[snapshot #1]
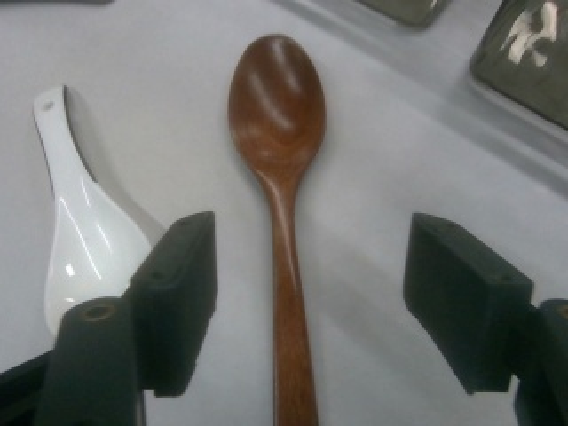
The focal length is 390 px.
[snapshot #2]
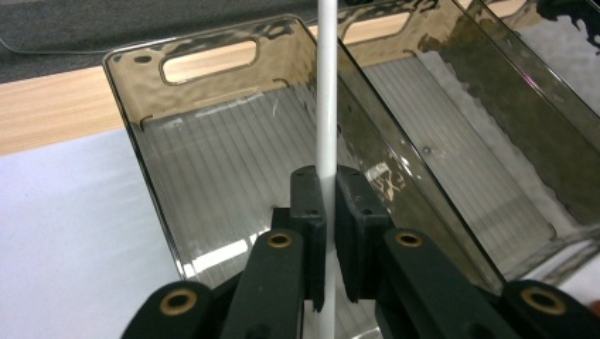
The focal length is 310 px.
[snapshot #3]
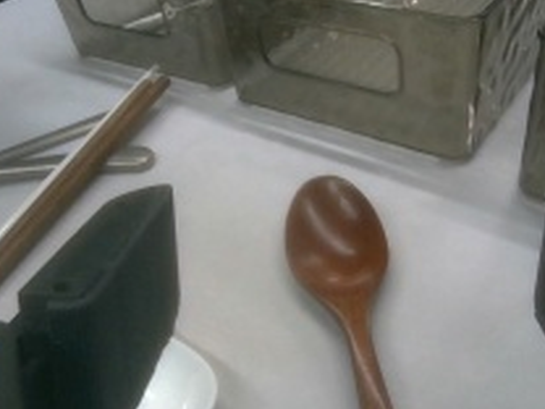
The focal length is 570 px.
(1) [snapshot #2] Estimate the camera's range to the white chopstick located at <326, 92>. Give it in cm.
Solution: about 10 cm
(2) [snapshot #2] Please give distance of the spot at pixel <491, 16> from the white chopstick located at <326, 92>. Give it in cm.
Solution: about 31 cm
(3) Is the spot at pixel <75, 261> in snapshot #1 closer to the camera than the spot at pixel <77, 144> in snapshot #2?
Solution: yes
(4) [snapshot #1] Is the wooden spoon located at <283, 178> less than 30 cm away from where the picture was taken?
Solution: yes
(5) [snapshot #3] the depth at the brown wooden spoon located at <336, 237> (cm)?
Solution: about 23 cm
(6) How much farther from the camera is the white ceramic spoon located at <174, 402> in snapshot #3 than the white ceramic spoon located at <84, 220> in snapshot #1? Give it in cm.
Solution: 5 cm
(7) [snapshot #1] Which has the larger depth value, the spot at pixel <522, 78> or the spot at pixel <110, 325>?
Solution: the spot at pixel <522, 78>
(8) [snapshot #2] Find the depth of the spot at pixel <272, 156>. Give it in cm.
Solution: about 28 cm
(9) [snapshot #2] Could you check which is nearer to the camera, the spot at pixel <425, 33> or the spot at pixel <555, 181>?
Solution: the spot at pixel <555, 181>
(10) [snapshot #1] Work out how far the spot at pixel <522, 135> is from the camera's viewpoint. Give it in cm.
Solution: about 16 cm
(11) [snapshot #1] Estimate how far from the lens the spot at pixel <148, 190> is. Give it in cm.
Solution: about 17 cm
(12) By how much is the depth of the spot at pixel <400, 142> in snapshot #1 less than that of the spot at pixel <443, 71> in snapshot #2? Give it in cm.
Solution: 19 cm
